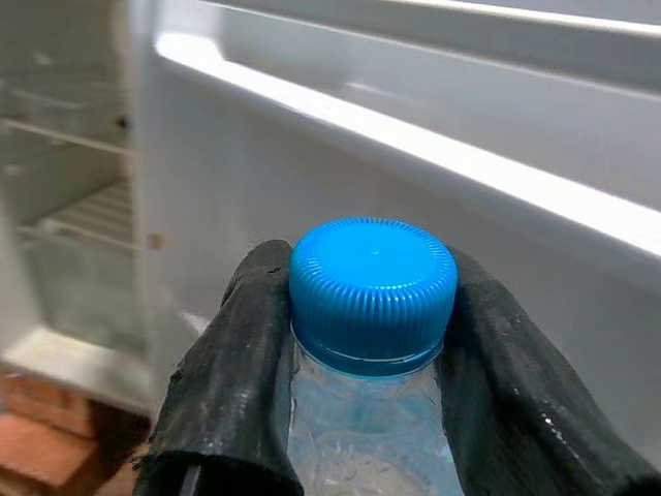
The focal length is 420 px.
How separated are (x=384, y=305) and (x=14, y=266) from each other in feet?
2.723

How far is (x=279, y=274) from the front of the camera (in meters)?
0.077

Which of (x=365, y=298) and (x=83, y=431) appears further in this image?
(x=83, y=431)

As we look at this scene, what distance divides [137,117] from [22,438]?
2.767 ft

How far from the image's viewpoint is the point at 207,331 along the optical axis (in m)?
0.067

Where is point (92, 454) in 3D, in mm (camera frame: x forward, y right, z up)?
(819, -468, -413)

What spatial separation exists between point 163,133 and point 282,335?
276 mm

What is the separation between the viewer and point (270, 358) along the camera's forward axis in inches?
2.36

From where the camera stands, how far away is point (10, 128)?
0.618 metres

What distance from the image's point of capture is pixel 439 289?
68 mm

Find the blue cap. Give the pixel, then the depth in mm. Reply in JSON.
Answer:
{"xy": [372, 281], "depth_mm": 67}

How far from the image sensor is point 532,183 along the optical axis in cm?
13.2

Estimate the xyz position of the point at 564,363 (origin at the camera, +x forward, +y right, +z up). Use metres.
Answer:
(0.062, 0.035, -0.018)

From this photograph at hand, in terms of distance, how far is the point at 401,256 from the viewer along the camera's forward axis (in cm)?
7.4

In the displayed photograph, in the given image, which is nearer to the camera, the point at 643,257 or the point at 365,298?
the point at 365,298

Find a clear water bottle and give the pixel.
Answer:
(366, 433)

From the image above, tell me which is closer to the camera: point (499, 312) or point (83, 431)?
point (499, 312)

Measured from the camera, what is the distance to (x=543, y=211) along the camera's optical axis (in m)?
0.124
